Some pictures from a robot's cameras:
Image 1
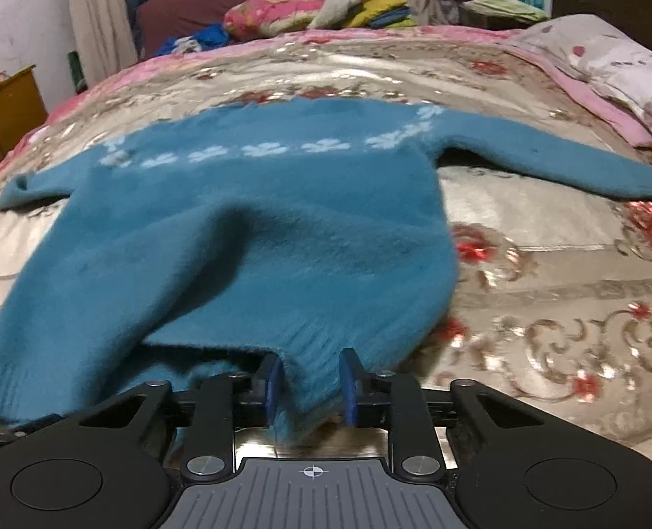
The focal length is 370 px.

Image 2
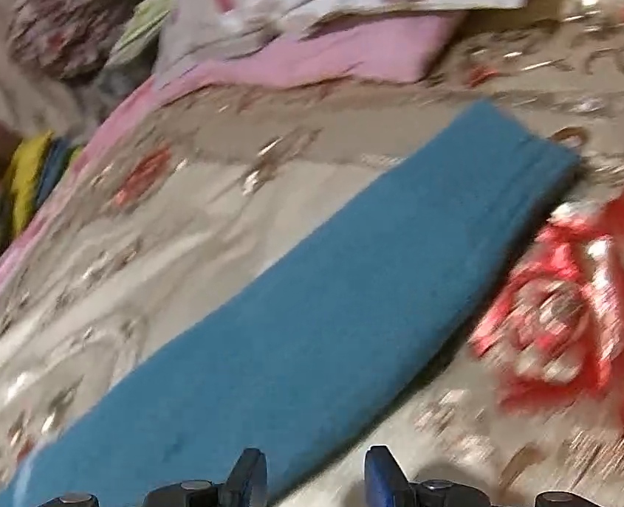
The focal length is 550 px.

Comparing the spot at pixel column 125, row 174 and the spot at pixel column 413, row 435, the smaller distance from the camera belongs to the spot at pixel column 413, row 435.
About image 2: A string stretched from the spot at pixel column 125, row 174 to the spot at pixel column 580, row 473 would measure 683mm.
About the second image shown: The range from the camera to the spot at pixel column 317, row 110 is 399mm.
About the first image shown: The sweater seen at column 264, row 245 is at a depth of 268mm.
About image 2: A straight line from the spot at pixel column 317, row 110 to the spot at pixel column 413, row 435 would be 286mm long.
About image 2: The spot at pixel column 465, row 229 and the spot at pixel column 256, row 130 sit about 319mm from each other.
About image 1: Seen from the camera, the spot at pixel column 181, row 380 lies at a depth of 205mm.
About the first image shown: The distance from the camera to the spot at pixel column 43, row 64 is 1554mm.
